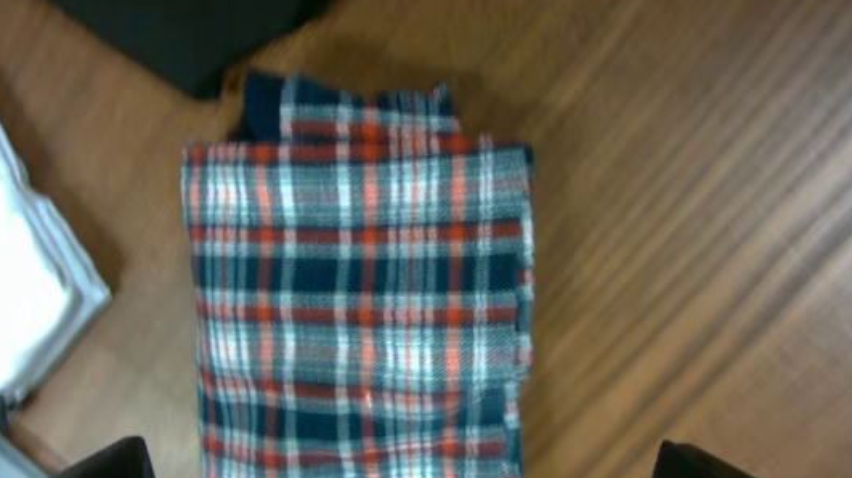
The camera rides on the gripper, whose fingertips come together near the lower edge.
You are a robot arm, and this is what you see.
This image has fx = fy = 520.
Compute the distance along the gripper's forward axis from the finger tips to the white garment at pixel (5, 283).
19.2 cm
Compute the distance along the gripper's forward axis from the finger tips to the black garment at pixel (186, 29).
20.6 cm
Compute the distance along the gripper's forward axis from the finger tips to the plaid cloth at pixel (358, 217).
15.0 cm
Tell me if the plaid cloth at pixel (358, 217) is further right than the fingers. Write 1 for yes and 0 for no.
0
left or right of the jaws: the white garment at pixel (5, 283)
left
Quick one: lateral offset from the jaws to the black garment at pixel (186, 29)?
left 11.3 cm
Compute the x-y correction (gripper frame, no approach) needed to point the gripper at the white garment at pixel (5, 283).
left 23.5 cm / down 5.6 cm
